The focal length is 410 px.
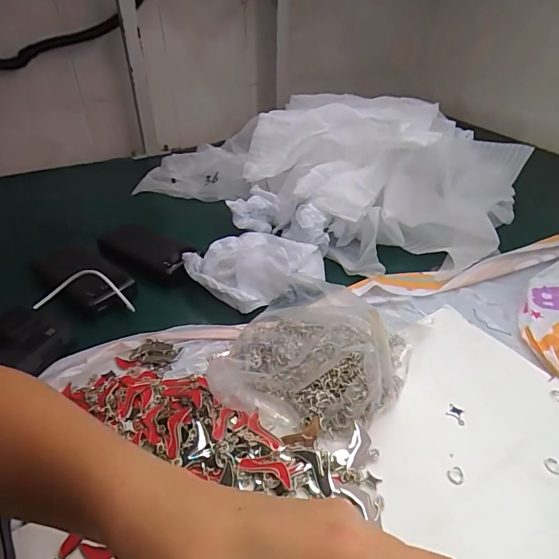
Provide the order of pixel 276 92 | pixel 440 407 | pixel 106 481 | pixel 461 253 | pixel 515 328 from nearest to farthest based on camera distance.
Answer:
pixel 106 481
pixel 440 407
pixel 515 328
pixel 461 253
pixel 276 92

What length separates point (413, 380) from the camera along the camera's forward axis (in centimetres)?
43.0

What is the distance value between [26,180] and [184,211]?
0.349 m

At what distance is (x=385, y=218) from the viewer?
1.942 feet

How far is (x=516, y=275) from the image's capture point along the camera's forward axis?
1.913ft

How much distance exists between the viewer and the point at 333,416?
0.381m

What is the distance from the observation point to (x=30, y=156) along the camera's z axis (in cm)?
93.1

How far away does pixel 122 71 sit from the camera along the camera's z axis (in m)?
0.901

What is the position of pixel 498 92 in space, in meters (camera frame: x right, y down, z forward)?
(0.645, -0.553, 1.212)

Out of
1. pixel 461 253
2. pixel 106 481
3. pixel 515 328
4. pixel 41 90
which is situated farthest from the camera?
pixel 41 90

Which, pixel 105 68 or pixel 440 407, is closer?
pixel 440 407

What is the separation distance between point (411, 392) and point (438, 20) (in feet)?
4.066

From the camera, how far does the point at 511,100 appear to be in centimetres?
120.1

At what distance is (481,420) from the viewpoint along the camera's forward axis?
39.6 centimetres

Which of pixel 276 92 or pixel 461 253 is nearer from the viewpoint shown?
pixel 461 253

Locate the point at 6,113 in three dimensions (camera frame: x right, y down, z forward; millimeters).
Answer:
(-583, -355, 879)

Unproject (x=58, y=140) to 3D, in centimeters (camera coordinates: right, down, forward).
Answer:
(-50.4, -31.7, 93.8)

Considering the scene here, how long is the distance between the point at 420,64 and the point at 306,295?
116.1cm

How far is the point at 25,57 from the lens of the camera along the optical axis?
845 mm

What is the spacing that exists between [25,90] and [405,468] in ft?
3.322

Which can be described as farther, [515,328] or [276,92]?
[276,92]

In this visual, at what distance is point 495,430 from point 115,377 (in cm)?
37.9

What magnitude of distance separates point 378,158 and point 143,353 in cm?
41.7
